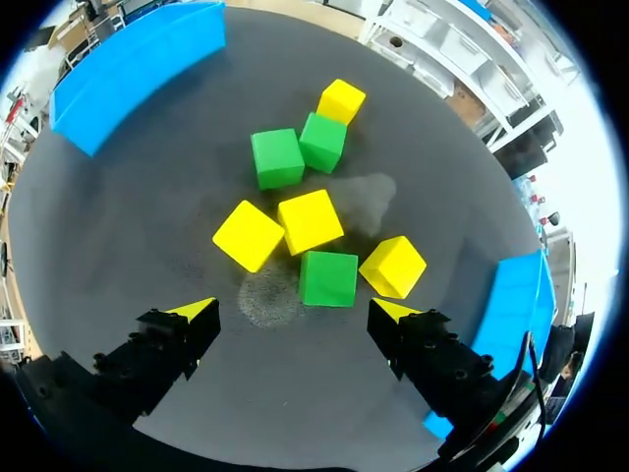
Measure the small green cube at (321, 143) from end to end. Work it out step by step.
Real span ≈ 2.9 cm
Opposite edges: (300, 135), (342, 151)
Apparent span = √((342 - 300)² + (151 - 135)²) = 45 px
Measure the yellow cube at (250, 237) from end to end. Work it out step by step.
Real span ≈ 3.0 cm
Opposite edges: (227, 219), (270, 253)
Apparent span = √((270 - 227)² + (253 - 219)²) = 55 px
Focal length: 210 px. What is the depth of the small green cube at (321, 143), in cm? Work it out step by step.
Depth = focal length × real span / apparent span = 210 × 2.9 / 45 = 13.5 cm
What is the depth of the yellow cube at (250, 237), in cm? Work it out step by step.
Depth = focal length × real span / apparent span = 210 × 3.0 / 55 = 11.5 cm
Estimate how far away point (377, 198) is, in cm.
15.6
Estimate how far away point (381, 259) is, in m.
0.119
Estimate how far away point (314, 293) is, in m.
0.105
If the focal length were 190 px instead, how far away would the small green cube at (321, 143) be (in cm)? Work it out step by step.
Depth = focal length × real span / apparent span = 190 × 2.9 / 45 = 12.2 cm
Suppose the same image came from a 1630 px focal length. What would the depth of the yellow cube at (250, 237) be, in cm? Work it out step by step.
Depth = focal length × real span / apparent span = 1630 × 3.0 / 55 = 88.9 cm
